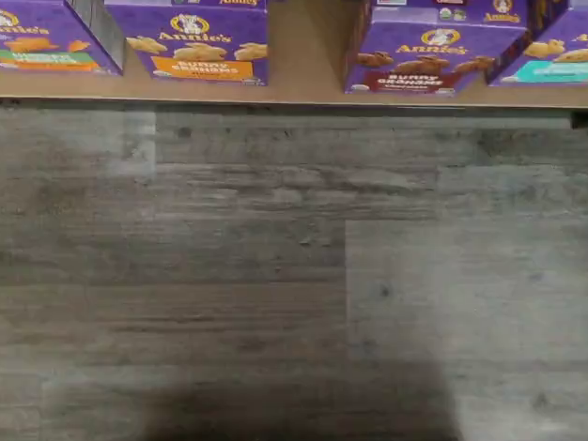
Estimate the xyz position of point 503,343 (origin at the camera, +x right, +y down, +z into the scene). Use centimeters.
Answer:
(27.6, 16.2, 74.2)

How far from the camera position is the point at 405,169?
2.487ft

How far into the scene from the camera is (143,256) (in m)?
0.731

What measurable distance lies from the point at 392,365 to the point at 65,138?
1.689 feet

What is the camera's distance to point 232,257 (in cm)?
73.6

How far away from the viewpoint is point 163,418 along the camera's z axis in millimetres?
714

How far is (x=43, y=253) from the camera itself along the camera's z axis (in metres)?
0.726

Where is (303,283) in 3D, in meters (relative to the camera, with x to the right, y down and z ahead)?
(0.013, 0.083, 0.737)

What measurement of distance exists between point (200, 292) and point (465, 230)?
359mm

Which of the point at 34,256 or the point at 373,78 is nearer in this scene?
the point at 373,78

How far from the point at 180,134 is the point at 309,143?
0.169 m

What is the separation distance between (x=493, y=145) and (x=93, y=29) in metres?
0.515

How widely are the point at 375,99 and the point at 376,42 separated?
0.161 m

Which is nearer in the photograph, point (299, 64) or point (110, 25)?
point (110, 25)

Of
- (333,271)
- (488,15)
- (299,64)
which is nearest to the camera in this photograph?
(488,15)

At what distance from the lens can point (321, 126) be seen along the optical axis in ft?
2.487

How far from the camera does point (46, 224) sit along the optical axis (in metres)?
0.729

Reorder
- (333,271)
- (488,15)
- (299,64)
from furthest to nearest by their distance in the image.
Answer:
(333,271) → (299,64) → (488,15)

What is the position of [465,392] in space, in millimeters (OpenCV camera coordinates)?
(223, 224, 734)

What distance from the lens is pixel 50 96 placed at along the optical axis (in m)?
0.675

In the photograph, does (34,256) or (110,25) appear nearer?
(110,25)

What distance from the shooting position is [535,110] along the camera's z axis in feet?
2.534

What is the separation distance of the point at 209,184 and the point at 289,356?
0.246m
